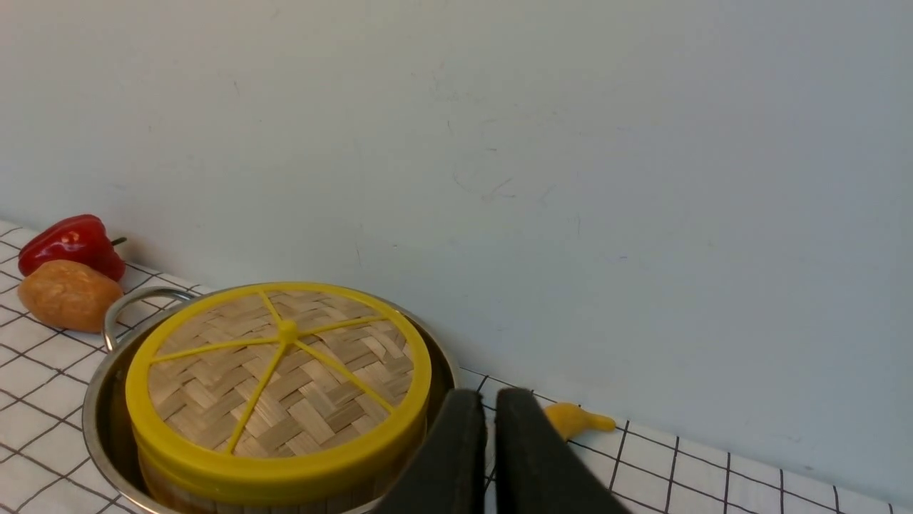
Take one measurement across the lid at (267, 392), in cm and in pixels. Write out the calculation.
Physical size ≈ 21.3 cm
Edge pixels: (126, 392), (427, 392)
Apparent size = 427 - 126 = 301 px
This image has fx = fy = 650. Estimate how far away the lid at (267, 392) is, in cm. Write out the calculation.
Depth = focal length × physical size / apparent size = 650 × 21.3 / 301 = 46.0 cm
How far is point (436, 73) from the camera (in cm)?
54.7
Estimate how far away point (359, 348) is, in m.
0.510
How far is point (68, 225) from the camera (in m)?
0.669
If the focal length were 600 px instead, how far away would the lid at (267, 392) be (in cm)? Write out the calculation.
Depth = focal length × physical size / apparent size = 600 × 21.3 / 301 = 42.5 cm
